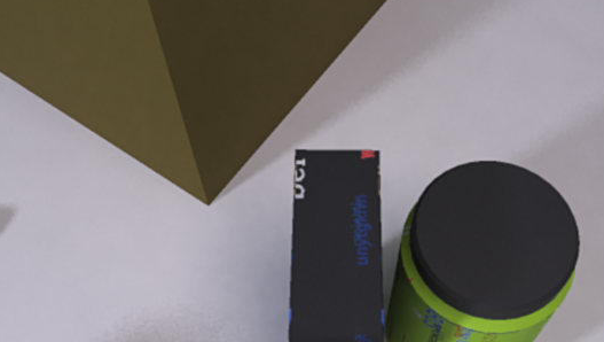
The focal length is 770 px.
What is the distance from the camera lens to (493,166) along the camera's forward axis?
1.197ft

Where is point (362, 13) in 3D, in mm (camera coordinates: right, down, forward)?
(46, -117, 582)

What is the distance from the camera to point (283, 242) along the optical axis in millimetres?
508

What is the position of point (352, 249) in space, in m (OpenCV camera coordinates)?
(0.021, 0.032, 0.316)

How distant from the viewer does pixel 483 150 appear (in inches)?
21.23

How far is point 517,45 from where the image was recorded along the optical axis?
0.59m

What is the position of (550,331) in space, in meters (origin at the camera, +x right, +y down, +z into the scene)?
(0.155, 0.099, 0.471)

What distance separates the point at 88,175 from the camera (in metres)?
0.54

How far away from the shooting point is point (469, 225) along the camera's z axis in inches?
13.76

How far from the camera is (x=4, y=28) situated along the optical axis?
1.658 ft

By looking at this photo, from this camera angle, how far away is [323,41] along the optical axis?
1.796 ft

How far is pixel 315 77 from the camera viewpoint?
0.57 meters
